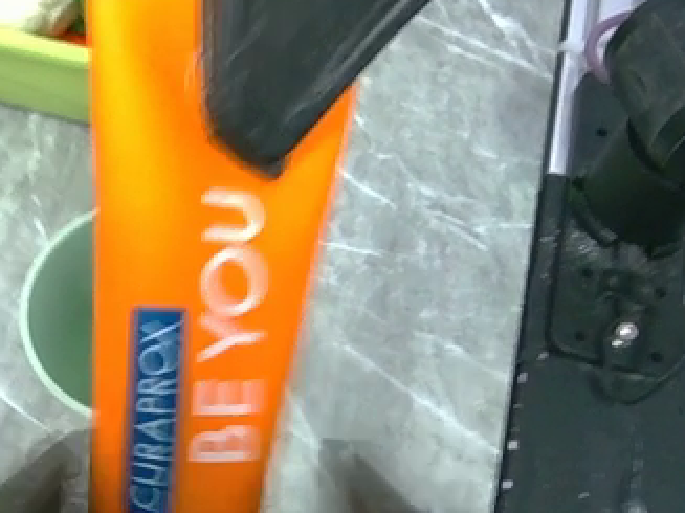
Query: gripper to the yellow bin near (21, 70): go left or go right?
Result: Left
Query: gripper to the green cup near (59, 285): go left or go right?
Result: Left
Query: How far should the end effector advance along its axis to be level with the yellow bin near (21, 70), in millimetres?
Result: Around 299 mm
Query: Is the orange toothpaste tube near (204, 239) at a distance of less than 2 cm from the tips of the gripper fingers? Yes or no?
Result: No
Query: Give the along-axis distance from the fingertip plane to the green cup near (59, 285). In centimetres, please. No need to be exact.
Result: Around 13 cm
